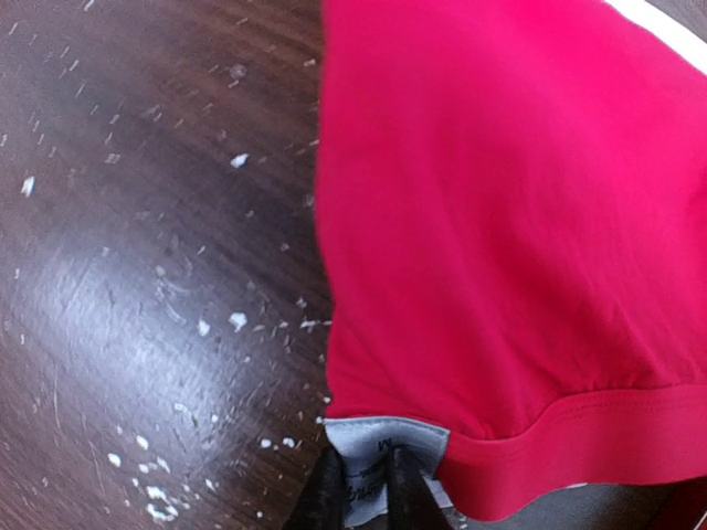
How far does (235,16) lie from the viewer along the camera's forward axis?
0.312 ft

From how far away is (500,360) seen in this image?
0.093 metres

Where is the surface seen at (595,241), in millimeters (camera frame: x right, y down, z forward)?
(71, -6, 97)

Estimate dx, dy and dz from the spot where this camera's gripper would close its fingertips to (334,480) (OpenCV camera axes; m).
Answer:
(-0.007, -0.006, -0.019)

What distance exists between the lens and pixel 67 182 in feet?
0.284

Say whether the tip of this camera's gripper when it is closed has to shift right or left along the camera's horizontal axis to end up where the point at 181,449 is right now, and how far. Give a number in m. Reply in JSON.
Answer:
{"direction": "left", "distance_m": 0.051}

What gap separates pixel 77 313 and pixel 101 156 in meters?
0.046

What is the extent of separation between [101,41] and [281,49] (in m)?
0.064

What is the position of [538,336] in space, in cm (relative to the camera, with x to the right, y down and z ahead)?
(5.1, 2.1, 9.6)

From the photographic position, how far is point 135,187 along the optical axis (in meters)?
0.090

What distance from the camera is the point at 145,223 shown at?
0.090 metres

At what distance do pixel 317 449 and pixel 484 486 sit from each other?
5.0 centimetres

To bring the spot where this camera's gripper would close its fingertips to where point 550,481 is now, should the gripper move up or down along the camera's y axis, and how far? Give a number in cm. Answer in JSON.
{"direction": "down", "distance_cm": 1.9}

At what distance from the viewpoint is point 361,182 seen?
9.3 centimetres

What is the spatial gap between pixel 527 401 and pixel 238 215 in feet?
0.310

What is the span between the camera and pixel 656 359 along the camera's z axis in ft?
0.317

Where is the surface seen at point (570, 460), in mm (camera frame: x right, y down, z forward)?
(71, 66, 99)

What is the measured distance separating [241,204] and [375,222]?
0.035 m

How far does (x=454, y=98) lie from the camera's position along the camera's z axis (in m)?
0.094

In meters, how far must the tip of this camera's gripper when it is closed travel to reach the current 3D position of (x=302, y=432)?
0.019

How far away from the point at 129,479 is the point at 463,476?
3.89 inches

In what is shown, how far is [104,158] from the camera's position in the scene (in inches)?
3.48
